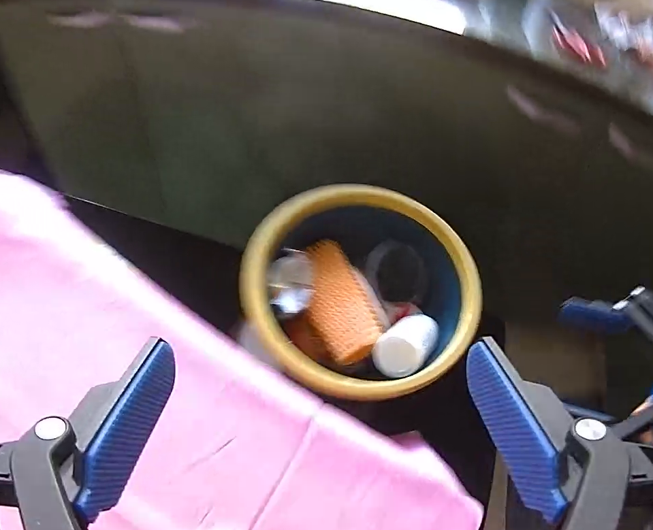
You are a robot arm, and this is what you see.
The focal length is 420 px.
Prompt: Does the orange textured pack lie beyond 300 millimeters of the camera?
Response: Yes

